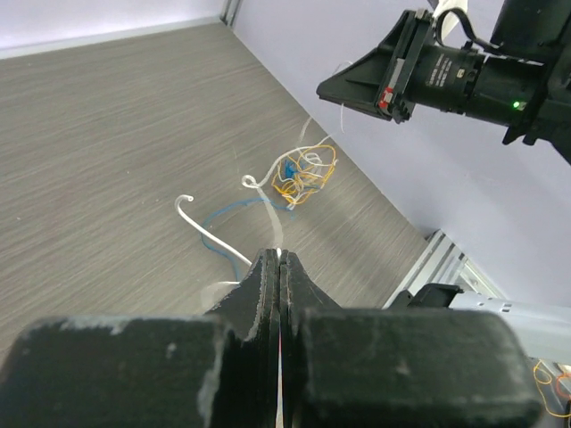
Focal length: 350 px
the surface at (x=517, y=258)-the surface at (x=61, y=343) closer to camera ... the surface at (x=61, y=343)
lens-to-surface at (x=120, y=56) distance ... 64.5 centimetres
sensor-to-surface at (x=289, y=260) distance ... 12.7 centimetres
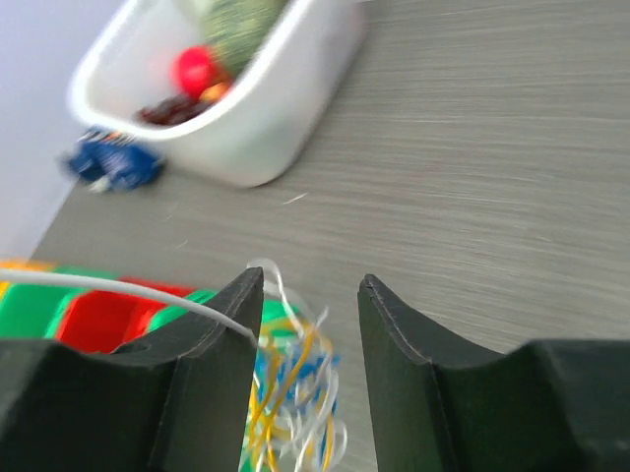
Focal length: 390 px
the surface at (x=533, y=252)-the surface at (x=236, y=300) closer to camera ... the surface at (x=236, y=300)
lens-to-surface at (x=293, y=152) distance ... 45.3 centimetres
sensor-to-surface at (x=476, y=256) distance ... 34.5 centimetres
